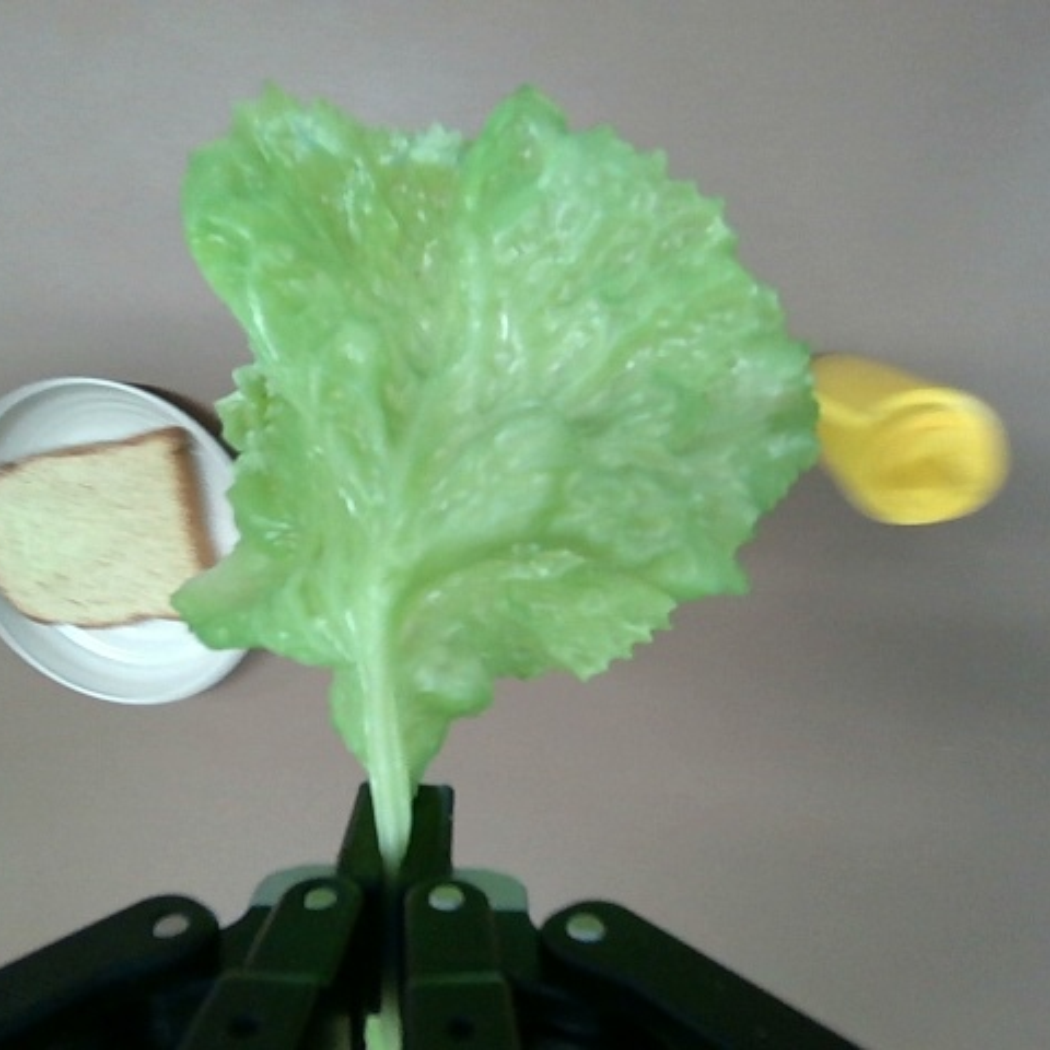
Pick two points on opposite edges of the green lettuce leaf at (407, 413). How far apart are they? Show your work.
Real span ≈ 12.5 cm
Opposite edges: (176, 596), (693, 189)
Apparent span = sqrt((693 - 176)^2 + (596 - 189)^2) = 658 px
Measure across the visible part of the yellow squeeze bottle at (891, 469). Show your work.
Real span ≈ 5.0 cm
Opposite edges: (875, 519), (922, 380)
Apparent span = sqrt((922 - 875)^2 + (519 - 380)^2) = 147 px
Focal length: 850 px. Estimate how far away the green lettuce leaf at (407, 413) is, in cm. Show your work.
Distance = focal length * real span / apparent span = 850 * 12.5 / 658 = 16.1 cm
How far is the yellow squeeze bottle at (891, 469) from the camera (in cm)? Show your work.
Distance = focal length * real span / apparent span = 850 * 5.0 / 147 = 28.9 cm
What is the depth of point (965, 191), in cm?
38.2
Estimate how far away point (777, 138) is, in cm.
39.1
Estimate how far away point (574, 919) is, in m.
0.111
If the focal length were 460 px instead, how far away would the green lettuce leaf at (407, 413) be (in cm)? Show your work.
Distance = focal length * real span / apparent span = 460 * 12.5 / 658 = 8.7 cm
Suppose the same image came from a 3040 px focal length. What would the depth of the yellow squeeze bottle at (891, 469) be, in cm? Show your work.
Distance = focal length * real span / apparent span = 3040 * 5.0 / 147 = 103.4 cm
